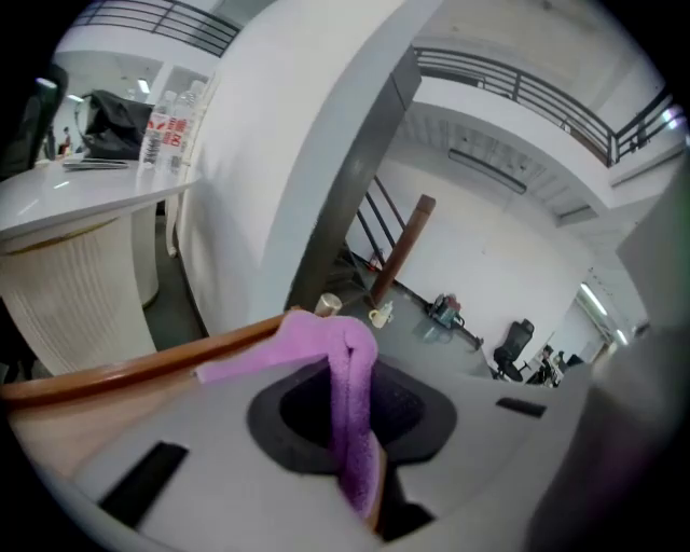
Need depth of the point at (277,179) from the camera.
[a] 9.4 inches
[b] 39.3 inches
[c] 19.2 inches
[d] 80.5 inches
a
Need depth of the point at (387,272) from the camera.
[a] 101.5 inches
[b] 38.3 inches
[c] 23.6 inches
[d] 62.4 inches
d
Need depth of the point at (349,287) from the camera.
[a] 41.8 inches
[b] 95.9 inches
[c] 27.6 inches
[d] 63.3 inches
d
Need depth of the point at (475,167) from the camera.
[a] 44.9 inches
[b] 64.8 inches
b
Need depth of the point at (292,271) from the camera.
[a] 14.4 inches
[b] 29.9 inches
a
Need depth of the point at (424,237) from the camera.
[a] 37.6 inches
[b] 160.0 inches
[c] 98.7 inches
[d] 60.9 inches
c
